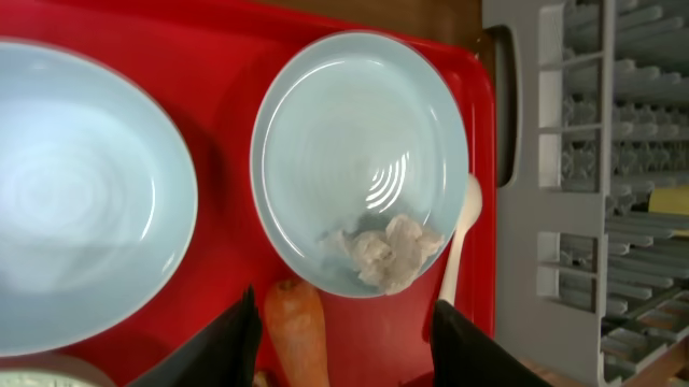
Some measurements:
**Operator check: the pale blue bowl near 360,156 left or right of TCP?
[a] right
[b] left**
a

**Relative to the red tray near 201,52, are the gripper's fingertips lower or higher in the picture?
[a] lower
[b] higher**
a

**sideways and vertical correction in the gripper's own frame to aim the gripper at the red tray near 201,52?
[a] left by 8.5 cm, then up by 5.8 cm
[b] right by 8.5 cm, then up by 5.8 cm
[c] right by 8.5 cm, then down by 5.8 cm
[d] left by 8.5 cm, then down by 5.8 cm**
a

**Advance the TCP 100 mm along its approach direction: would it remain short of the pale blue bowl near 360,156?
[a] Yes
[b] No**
a

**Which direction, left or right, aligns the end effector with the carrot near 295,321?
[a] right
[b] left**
b

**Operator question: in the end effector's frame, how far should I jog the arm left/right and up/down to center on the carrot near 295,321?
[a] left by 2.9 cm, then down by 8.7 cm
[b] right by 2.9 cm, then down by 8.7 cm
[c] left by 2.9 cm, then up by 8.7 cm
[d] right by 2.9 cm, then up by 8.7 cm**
a

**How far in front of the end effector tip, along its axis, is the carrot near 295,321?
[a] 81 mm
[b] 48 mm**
a

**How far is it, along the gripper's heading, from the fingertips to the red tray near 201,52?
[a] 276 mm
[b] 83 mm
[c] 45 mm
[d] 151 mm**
d

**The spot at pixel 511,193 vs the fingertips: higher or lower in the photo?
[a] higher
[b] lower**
a

